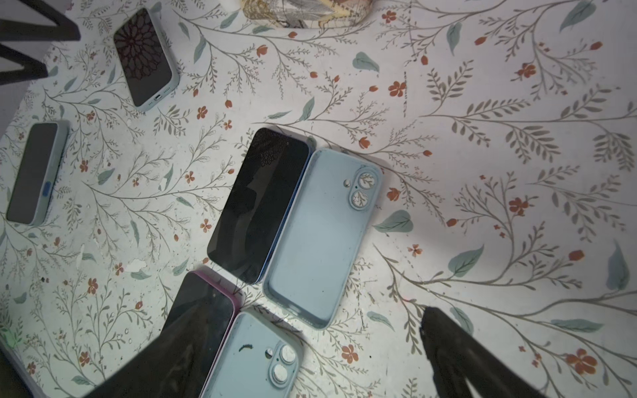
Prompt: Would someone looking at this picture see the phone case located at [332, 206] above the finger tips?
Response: yes

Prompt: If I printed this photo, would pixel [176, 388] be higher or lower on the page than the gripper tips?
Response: lower

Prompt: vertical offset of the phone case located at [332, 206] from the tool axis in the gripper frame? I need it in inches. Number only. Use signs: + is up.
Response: -0.8

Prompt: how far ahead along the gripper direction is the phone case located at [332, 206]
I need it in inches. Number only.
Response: 5.1

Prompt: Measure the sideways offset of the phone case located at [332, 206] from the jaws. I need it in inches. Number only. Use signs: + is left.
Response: -0.6

